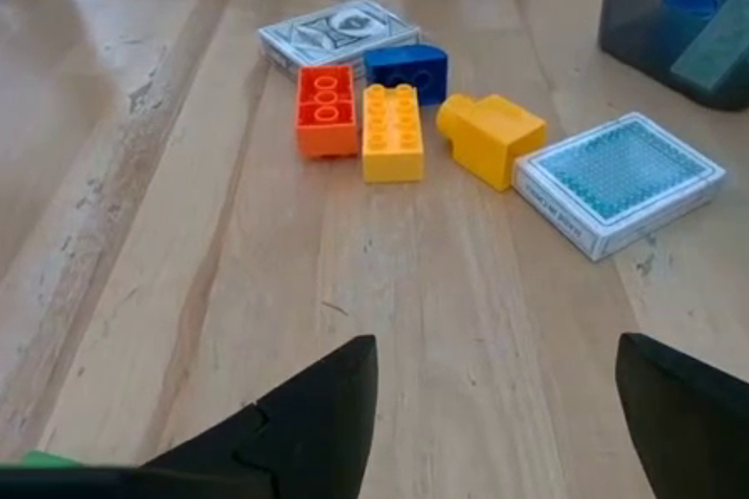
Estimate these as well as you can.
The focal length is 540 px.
<question>What planar move lines the claw up with the black-and-white card, no forward motion?</question>
<answer>Left by 8.1 cm, up by 7.3 cm.</answer>
<question>For the fingertips to meet the orange-red brick at 324,108, what sideways, vertical and forward/back shift is required?</question>
<answer>Left by 7.8 cm, up by 3.0 cm, forward by 21.8 cm.</answer>
<question>How much does the wrist need to advance for the fingertips to be even with the yellow brick at 490,136?</question>
<answer>Roughly 18.6 cm.</answer>
<question>Is the gripper pointing at the small blue brick at 406,69 tightly enough, meaning within 3 cm? (Y/N)</question>
<answer>N.</answer>
<question>What's the left-right separation from the fingertips to the blue-backed card deck?</question>
<answer>Right by 7.7 cm.</answer>
<question>What's the image-vertical offset of the yellow brick at 490,136 from the gripper's line in the wrist camera?</question>
<answer>Up by 1.8 cm.</answer>
